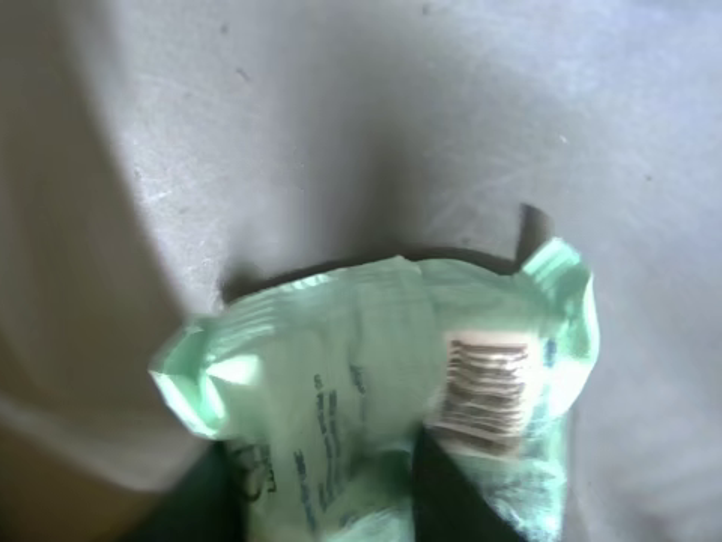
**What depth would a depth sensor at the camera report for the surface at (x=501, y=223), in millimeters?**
91 millimetres

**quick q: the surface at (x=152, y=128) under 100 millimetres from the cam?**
yes

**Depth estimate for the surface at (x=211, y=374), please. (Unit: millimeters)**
75 millimetres

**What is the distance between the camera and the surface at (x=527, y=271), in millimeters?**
93 millimetres

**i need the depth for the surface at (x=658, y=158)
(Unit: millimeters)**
90 millimetres

